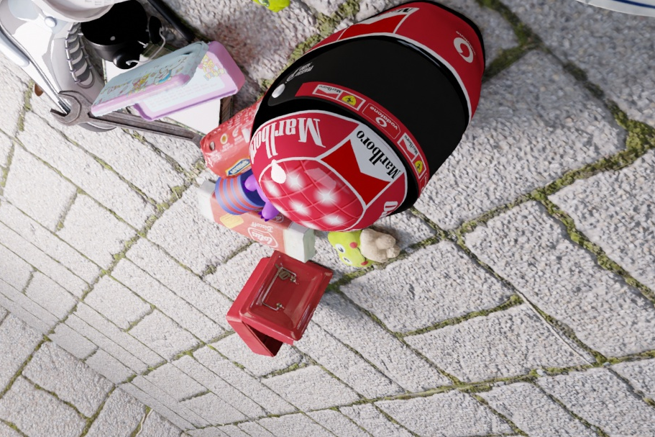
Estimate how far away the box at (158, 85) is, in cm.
88.5
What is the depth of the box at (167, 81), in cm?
97.3
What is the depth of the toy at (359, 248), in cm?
105.6
